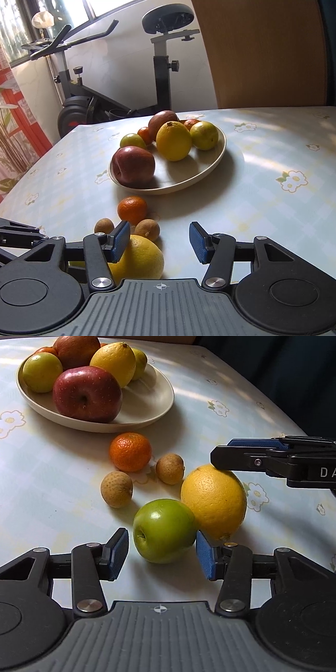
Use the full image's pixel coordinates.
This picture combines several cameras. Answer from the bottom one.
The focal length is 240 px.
What distance is the lemon at (113, 363) from the camera at? (in cm)
24.6 cm

What distance is the red apple at (87, 394) from the camera at? (in cm)
19.8 cm

What distance is the mandarin at (130, 452) from the camera at? (in cm)
20.3 cm

What distance is the green apple at (163, 530) from the camera at? (in cm)
14.0 cm

Determine whether the green apple at (163, 530) is narrower than 6 cm. Answer yes or no.
Yes

Estimate the real-world distance between the lemon at (113, 363) and the mandarin at (130, 452). (in cm)
11.7 cm

